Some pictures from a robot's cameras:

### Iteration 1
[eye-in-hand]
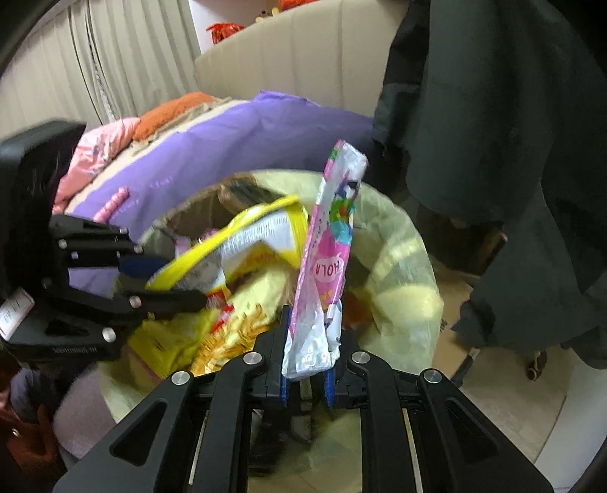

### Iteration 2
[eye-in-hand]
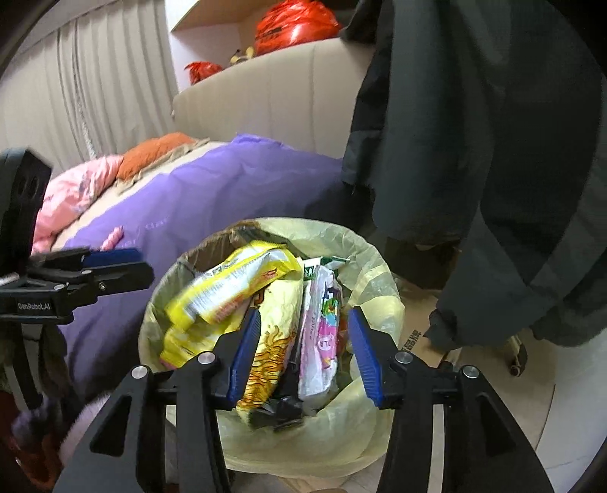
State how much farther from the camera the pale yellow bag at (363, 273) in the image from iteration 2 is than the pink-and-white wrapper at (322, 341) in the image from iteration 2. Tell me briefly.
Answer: Depth difference is 31mm.
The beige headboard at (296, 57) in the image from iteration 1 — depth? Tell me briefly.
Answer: I'd say 494mm.
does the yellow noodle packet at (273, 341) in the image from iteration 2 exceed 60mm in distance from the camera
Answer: yes
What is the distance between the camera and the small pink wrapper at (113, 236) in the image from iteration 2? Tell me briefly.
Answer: It's roughly 388mm from the lens.
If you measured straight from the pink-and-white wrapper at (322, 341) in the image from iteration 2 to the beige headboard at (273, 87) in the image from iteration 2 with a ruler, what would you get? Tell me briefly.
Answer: I'd say 726mm.
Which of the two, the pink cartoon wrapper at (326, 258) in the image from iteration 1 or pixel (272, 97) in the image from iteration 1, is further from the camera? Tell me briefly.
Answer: Pixel (272, 97) in the image from iteration 1 is further away.
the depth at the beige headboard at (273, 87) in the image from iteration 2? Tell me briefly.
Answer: It's 586mm away.
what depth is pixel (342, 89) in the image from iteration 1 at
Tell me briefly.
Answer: Its depth is about 470mm.
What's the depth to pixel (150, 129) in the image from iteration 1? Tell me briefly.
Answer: I'd estimate 692mm.
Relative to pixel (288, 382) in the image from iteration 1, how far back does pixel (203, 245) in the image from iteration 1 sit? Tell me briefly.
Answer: by 70mm
